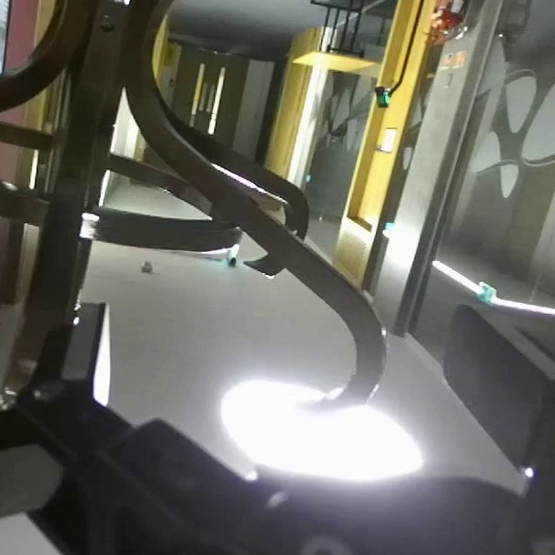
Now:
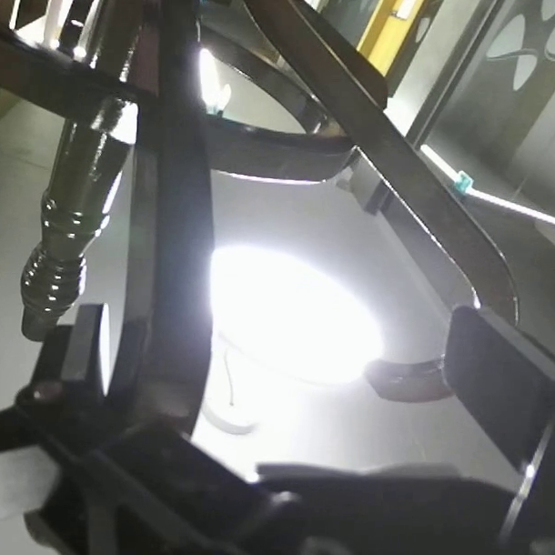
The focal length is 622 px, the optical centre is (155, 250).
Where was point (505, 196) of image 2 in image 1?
[529, 300]
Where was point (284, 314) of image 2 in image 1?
[319, 440]
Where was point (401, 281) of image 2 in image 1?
[443, 399]
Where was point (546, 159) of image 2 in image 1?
out of view
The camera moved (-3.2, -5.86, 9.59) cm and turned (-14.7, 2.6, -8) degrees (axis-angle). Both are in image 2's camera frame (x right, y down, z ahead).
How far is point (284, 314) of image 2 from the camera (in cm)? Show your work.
In image 1: (319, 440)
Lens distortion: small
With the camera's turn undone = (319, 440) rotated by (14.7, -2.6, 8) degrees = (267, 292)
Shift in y = 292 - 314 = -22 px
Pixels from centre = 292 - 250 = 42 px
Depth = (focal length * move down - pixels from centre * move ahead) / shift = (622 * (-5.86) - 42 * 9.59) / (-22) = (-3644.92 - 402.78) / (-22) = -4047.7 / (-22) = 184.0 cm
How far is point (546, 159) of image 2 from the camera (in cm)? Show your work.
In image 1: out of view, so can't triangulate
Depth by eye ≈ 305.8 cm
